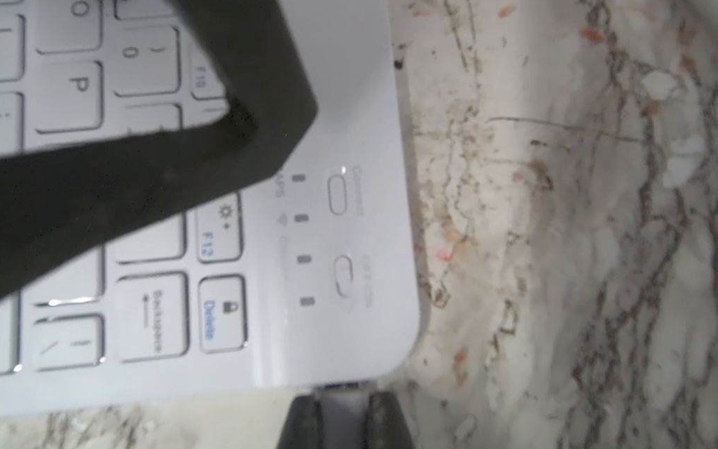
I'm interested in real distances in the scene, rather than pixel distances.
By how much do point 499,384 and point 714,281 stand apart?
5.4 cm

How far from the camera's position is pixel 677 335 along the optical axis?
0.372 ft

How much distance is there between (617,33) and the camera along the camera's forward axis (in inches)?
4.47

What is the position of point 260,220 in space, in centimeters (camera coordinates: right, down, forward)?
(-2.1, -0.1, 10.1)

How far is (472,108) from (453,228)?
0.087 ft

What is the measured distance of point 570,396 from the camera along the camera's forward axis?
11.1cm

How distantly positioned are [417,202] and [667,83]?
2.62 inches

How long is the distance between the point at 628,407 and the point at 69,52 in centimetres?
14.4

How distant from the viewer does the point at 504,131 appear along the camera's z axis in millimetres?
110

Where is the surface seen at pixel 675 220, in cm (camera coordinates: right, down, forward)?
(7.2, -0.2, 11.4)

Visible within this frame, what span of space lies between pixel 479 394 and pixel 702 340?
52mm

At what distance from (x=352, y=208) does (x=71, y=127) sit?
0.212 feet

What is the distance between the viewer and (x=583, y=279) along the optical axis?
4.39 inches

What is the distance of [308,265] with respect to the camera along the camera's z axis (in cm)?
10.2

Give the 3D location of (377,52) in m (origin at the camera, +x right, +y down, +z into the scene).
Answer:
(0.004, -0.037, 0.105)

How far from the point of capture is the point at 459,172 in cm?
10.9

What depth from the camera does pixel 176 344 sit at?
0.326 feet

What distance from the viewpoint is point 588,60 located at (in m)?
0.11
